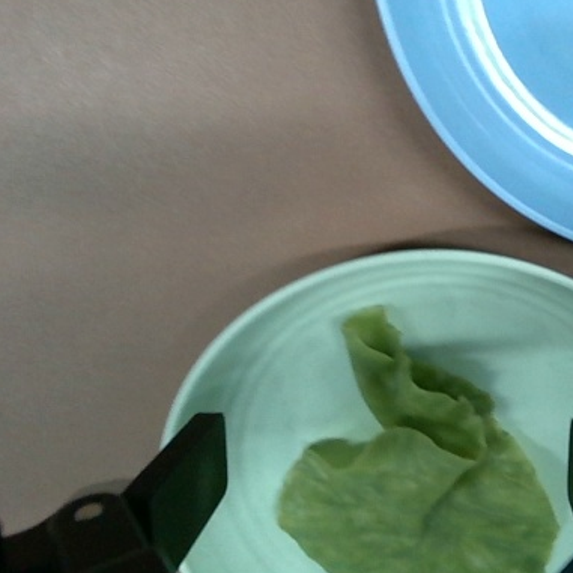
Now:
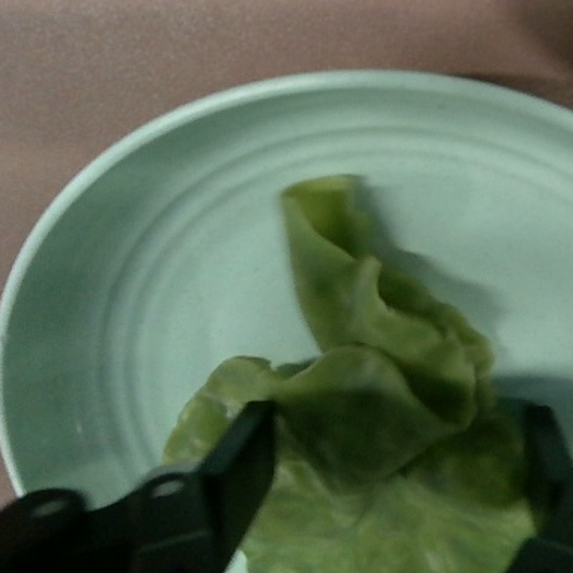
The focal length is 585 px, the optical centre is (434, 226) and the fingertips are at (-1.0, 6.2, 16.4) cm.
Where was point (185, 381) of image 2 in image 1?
[279, 464]
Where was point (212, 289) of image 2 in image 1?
[294, 394]
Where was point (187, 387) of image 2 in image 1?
[280, 468]
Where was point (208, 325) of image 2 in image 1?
[292, 420]
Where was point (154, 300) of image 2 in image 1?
[253, 411]
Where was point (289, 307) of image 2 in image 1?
[350, 396]
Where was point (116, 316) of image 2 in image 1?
[229, 427]
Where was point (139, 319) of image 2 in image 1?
[244, 427]
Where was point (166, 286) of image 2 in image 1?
[261, 400]
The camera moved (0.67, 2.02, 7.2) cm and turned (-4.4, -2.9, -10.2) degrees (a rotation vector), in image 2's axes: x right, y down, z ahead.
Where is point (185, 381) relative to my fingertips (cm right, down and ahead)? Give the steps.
In image 1: (279, 464)
Lens distortion: small
With the camera's turn undone = (279, 464) rotated by (4.4, 2.9, 10.2) degrees = (280, 384)
Shift in x = 280 - 185 = 95 px
Pixels from centre = 280 - 434 = -154 px
Depth = (focal length * move right - pixels from centre * move ahead) / shift = (585 * 0.67 - (-154) * 7.2) / 95 = (391.95 - (-1108.8)) / 95 = 1500.75 / 95 = 15.8 cm
Right of the camera = (x - centre x) * depth / focal length = (185 - 434) * 15.8 / 585 = -6.7 cm
Down from the camera = (y - centre y) * depth / focal length = (381 - 226) * 15.8 / 585 = 4.2 cm
Offset = (right, down, depth) - fingertips = (-6.7, 4.2, 15.8) - (-1.0, 6.2, 16.4) = (-5.7, -2.0, -0.6) cm
Between the fingers? no
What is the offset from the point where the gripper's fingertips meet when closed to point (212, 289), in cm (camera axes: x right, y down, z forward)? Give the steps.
In image 1: (294, 394)
Lens distortion: small
With the camera's turn undone = (294, 394) rotated by (4.4, 2.9, 10.2) degrees = (304, 321)
Shift in x = 304 - 212 = 92 px
Pixels from centre = 304 - 434 = -130 px
Depth = (focal length * move right - pixels from centre * move ahead) / shift = (585 * 0.67 - (-130) * 7.2) / 92 = (391.95 - (-936)) / 92 = 1327.95 / 92 = 14.4 cm
Right of the camera = (x - centre x) * depth / focal length = (212 - 434) * 14.4 / 585 = -5.5 cm
Down from the camera = (y - centre y) * depth / focal length = (289 - 226) * 14.4 / 585 = 1.6 cm
Offset = (right, down, depth) - fingertips = (-5.5, 1.6, 14.4) - (-1.0, 6.2, 16.4) = (-4.5, -4.6, -2.0) cm
Between the fingers? no
